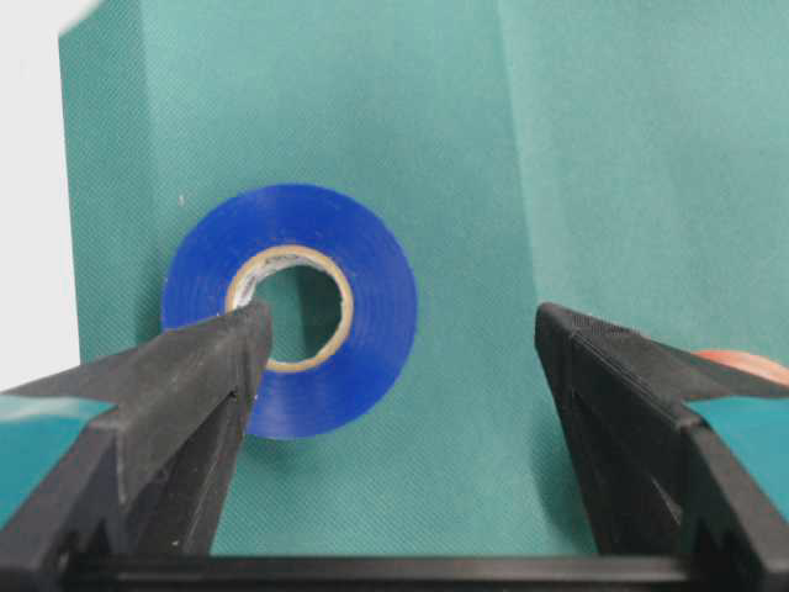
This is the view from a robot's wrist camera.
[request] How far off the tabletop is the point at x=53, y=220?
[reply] It's 43 mm up.
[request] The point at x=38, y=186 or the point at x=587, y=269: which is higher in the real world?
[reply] The point at x=38, y=186 is higher.
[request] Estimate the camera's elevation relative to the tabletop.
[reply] The camera is at 244 mm.
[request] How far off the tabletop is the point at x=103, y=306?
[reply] It's 0 mm up.
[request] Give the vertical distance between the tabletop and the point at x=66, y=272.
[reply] It's 43 mm up.
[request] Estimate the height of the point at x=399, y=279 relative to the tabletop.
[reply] Its height is 18 mm.
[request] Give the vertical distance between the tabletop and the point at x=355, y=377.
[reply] Its height is 18 mm.
